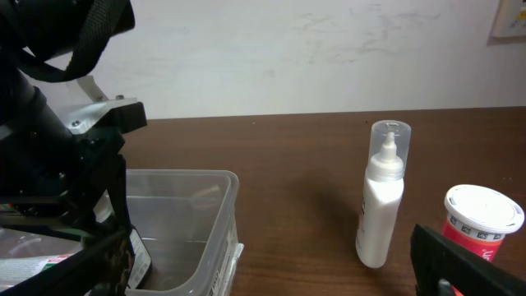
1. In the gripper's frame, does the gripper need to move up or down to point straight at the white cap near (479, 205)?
Down
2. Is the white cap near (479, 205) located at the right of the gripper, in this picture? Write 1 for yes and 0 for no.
1
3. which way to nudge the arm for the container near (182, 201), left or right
Left
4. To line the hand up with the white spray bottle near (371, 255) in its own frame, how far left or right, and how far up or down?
10.7 centimetres right, 13.0 centimetres down
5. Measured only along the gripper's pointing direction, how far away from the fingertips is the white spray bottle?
11.8 centimetres
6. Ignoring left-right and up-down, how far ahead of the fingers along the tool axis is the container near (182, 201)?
16.8 centimetres
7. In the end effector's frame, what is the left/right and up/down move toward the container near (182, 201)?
8.7 centimetres left, 10.3 centimetres down
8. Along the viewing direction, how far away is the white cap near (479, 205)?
18.6 centimetres
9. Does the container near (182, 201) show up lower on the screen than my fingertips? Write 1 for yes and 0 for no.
0
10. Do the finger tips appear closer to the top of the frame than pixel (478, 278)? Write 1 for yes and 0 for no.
1
